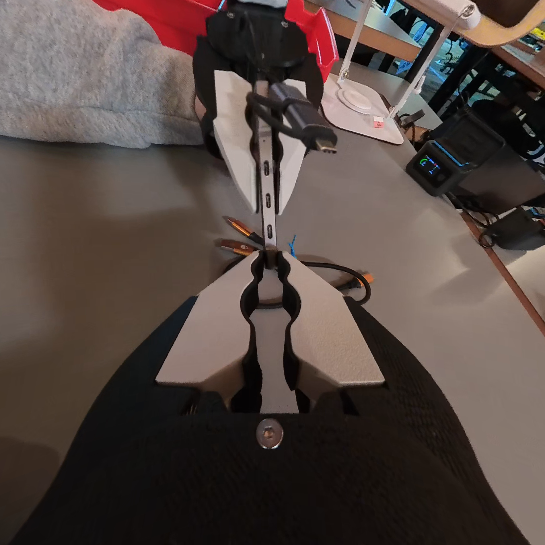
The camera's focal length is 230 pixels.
[request] I need the actual distance from the spot at 148,257 to the spot at 138,120, not the on-screen one.
[reply] 148mm
[request] I need the actual distance from the spot at 73,268 to the spot at 185,15, not the on-screen one.
[reply] 274mm
[request] How far back from the lens is the spot at 148,257?
[reply] 192mm
